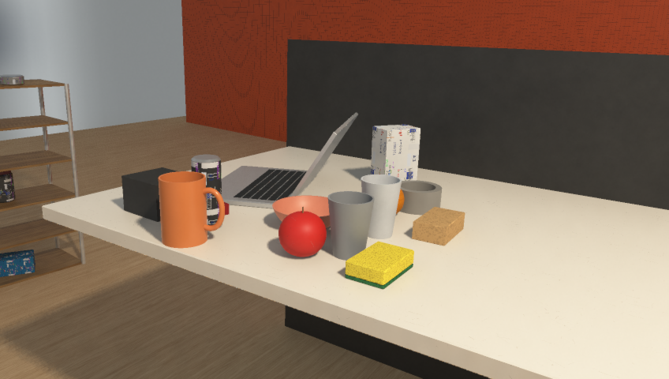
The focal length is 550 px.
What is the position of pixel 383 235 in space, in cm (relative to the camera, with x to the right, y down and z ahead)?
(8.8, 8.4, 100.9)

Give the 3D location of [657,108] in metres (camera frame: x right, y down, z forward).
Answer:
(0.710, -0.178, 1.218)

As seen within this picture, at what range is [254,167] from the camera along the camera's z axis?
4.777ft

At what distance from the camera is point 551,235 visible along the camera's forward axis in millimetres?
1059

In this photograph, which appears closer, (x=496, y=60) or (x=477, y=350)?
(x=477, y=350)

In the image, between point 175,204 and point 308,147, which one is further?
point 308,147

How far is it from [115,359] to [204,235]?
102.7 centimetres

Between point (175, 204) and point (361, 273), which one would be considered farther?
point (175, 204)

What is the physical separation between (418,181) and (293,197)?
294 millimetres

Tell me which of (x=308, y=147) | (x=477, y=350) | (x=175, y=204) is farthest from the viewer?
(x=308, y=147)

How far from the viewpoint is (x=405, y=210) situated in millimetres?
1163

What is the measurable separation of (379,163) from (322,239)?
44.7 centimetres

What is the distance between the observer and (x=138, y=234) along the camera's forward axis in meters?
0.997

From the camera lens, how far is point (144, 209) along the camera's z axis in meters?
1.077

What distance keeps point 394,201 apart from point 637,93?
2.156 feet

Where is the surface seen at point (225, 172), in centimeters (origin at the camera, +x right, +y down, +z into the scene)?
(-28.5, -4.4, 144.6)

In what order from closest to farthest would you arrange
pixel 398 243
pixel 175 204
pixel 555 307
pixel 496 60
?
pixel 555 307
pixel 175 204
pixel 398 243
pixel 496 60

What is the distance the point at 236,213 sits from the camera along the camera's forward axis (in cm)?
112.6

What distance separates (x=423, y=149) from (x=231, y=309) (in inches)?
39.75

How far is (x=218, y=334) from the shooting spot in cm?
192.0

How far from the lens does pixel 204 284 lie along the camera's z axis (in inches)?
90.16

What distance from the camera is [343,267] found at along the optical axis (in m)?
0.884

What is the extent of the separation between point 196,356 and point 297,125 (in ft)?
2.652
